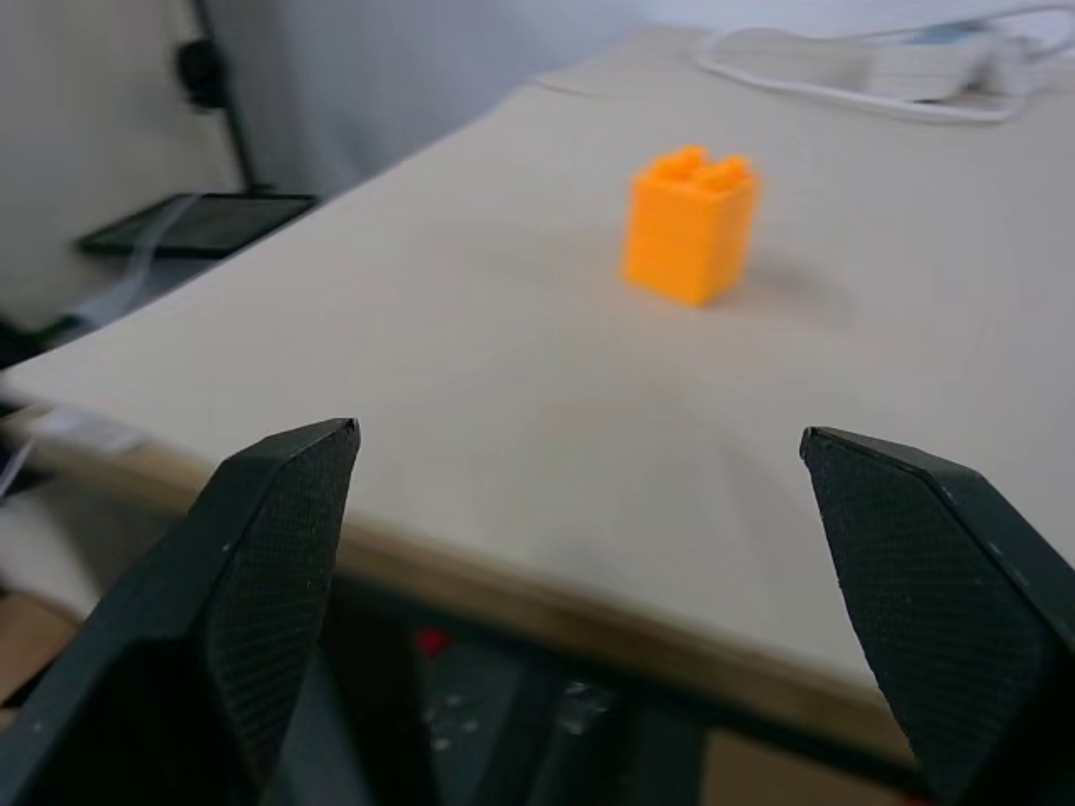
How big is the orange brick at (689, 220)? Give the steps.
Actual size ≈ 5.5 cm
Opposite edges: (675, 300), (702, 148)
Apparent size = √((702 - 675)² + (300 - 148)²) = 154 px
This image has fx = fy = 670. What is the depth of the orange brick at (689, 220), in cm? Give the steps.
Distance = focal length · actual size / apparent size = 670 · 5.5 / 154 = 23.9 cm
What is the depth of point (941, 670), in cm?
7.0
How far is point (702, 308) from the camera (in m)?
0.238
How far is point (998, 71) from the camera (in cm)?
47.1
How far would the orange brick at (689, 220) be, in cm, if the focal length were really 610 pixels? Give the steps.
Distance = focal length · actual size / apparent size = 610 · 5.5 / 154 = 21.8 cm
